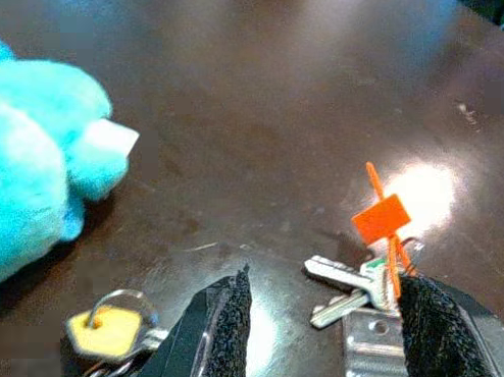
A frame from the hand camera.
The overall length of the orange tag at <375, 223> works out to 2.1 cm.
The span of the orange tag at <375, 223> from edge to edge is 1.4 cm.
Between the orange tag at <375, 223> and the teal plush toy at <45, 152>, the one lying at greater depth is the orange tag.
